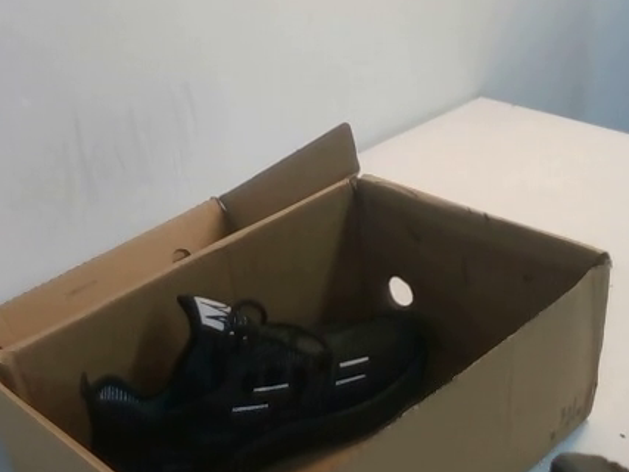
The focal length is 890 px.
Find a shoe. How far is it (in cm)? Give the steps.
Pixel: (261, 393)
Endpoints: (205, 299), (292, 454)
Size in pixels = √((292 − 205)² + (454 − 299)²) = 178 px
Real size ≈ 12.0 cm
Depth = focal length × real size ÷ size in pixels = 890 × 12.0 ÷ 178 = 60.0 cm
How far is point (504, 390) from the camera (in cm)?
49.5
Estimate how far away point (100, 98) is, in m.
0.790
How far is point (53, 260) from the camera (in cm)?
83.8
